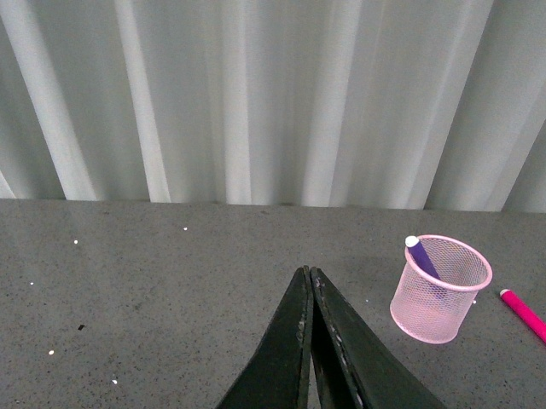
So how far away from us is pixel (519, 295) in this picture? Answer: Looking through the camera, pixel (519, 295) is about 47.3 cm away.
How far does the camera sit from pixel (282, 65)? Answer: Pixel (282, 65) has a depth from the camera of 53.1 cm.
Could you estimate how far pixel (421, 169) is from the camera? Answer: Pixel (421, 169) is at a depth of 61.3 cm.
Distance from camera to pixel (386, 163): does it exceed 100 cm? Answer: No
